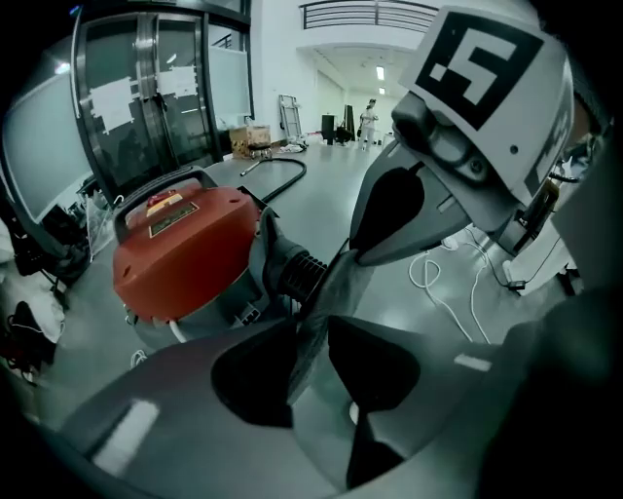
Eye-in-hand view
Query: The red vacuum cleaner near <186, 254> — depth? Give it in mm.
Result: 99 mm
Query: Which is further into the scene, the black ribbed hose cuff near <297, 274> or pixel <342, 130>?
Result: pixel <342, 130>
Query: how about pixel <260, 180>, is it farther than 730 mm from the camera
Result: yep
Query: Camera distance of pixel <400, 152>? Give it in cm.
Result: 10 cm
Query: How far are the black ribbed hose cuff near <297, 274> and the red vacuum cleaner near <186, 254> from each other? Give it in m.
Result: 0.10 m
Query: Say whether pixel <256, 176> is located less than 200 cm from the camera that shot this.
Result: yep
